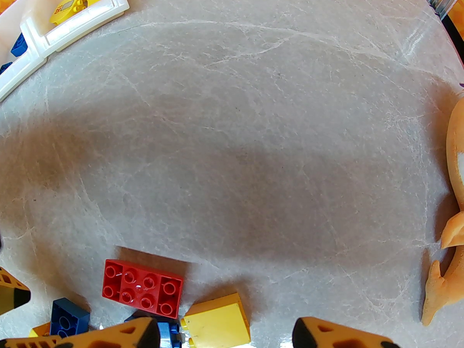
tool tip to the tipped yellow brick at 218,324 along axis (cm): 4
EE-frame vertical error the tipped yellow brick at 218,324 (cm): 7 down
